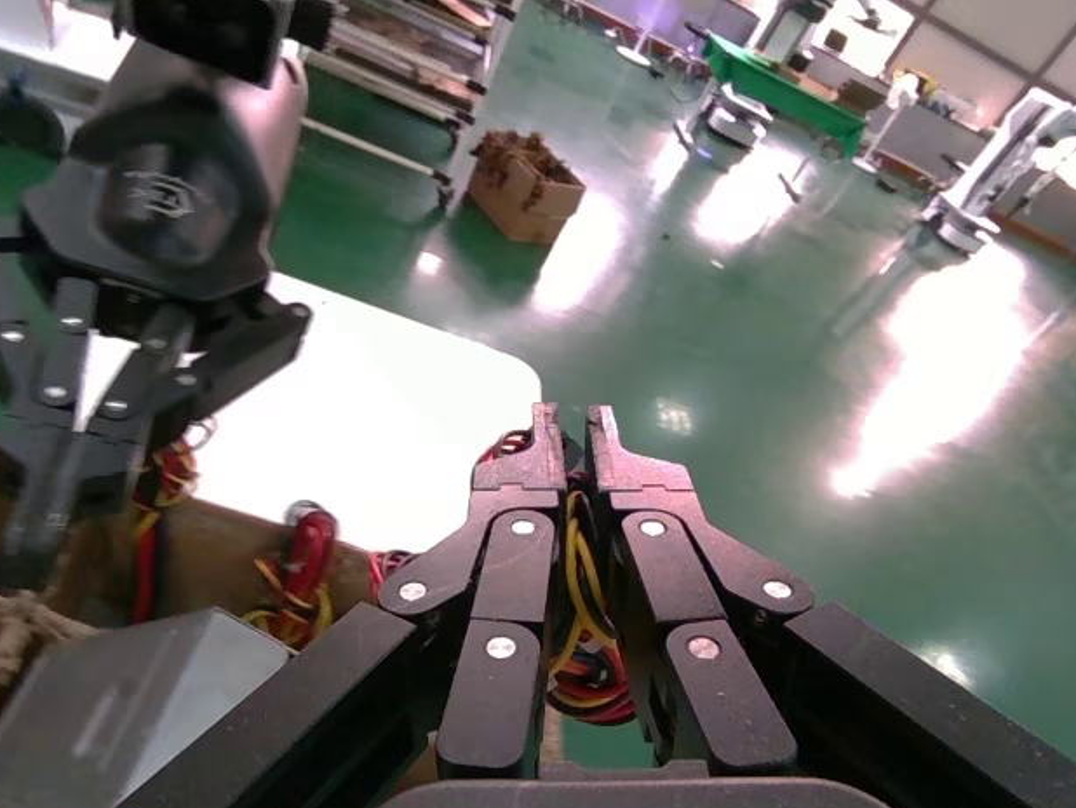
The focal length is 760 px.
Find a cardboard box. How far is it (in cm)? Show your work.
Position in the image: (530, 199)
Opposite edges: (482, 143), (561, 229)
Apparent span = √((561 - 482)² + (229 - 143)²) = 117 px
True span ≈ 46.6 cm
Distance from the camera = focal length × true span / apparent span = 760 × 46.6 / 117 = 302.7 cm
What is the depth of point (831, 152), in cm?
680.9
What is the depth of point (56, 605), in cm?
41.0
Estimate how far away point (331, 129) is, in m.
2.969
